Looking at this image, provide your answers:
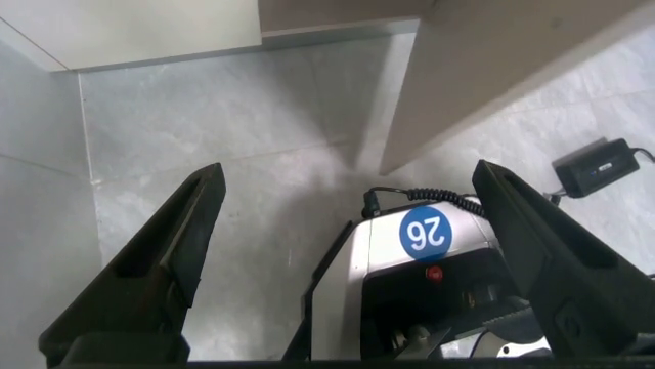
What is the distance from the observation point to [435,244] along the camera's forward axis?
0.59 m

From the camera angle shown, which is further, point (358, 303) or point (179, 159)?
point (179, 159)

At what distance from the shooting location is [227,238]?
2.590 feet

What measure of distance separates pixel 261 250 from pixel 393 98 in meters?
0.52

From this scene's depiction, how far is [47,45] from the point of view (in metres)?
0.61

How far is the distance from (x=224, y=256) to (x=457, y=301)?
512mm

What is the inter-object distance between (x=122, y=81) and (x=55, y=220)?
0.37 metres

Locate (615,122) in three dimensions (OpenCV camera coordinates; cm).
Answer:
(86.0, -20.3, 98.1)

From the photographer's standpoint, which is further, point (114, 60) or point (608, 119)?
point (608, 119)

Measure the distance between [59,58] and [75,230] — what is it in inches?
13.58

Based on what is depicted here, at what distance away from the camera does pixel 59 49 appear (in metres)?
0.63

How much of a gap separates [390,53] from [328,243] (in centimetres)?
53.8

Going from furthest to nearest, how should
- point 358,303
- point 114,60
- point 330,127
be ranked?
point 330,127, point 114,60, point 358,303

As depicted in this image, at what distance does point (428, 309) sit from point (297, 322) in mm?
344

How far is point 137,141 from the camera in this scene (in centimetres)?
79.3

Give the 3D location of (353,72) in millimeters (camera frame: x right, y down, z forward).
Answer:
(72, -314, 887)

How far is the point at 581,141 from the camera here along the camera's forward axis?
95.5 centimetres

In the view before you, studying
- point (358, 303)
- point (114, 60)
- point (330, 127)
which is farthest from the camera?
point (330, 127)

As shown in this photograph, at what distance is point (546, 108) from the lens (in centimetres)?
95.6

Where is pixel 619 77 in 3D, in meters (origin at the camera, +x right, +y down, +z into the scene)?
(0.896, -0.347, 1.008)

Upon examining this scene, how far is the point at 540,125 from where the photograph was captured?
37.22 inches

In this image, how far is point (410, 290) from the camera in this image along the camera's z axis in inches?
22.72

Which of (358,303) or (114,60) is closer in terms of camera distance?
(358,303)
